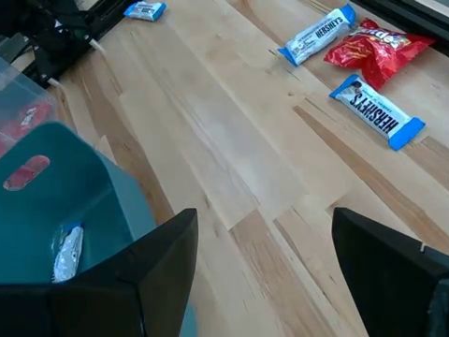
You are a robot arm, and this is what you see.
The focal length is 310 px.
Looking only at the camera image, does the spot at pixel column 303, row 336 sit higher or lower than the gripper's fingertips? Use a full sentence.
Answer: In the camera image, the spot at pixel column 303, row 336 appears lower than the gripper's fingertips.
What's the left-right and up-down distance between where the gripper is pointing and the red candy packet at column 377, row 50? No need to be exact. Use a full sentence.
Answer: You point straight at the red candy packet at column 377, row 50 after moving 5 inches to the right and 2 inches up.
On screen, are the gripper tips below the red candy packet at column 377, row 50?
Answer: Yes.
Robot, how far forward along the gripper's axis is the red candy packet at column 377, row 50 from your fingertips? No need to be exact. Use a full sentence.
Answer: The red candy packet at column 377, row 50 lies ahead of the gripper tips, along the gripper axis, by 9 inches.
